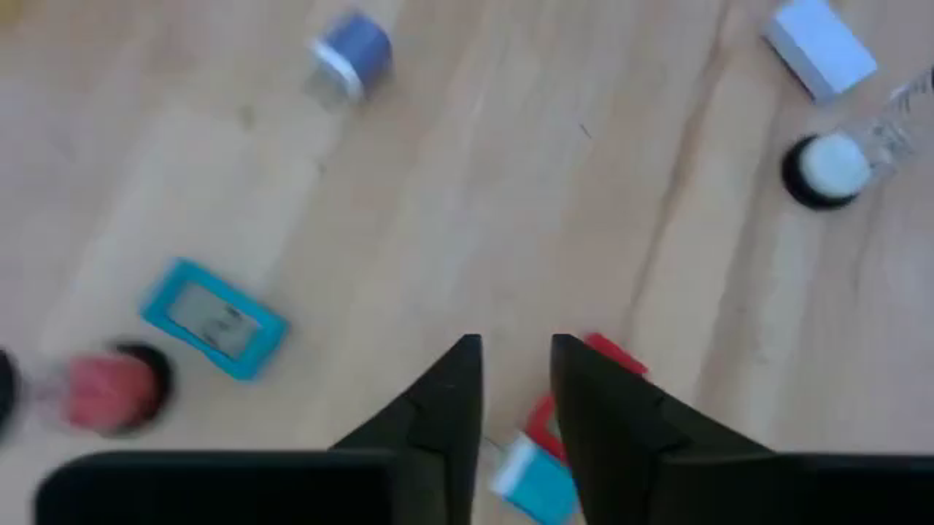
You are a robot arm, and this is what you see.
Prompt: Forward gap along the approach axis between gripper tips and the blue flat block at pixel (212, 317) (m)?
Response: The blue flat block at pixel (212, 317): 0.112 metres.

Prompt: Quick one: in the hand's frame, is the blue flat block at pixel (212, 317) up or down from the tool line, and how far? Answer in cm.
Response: The gripper's vertical error to the blue flat block at pixel (212, 317), expressed in its own frame, is 4.7 centimetres down.

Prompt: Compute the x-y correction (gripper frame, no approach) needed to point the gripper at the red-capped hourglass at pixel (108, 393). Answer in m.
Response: It's 0.170 metres to the left and 0.067 metres down in the gripper's frame.

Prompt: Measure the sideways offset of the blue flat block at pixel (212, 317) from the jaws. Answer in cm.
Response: 13.8 centimetres to the left, approximately.

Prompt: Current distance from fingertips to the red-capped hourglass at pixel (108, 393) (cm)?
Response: Close to 19.8 centimetres.

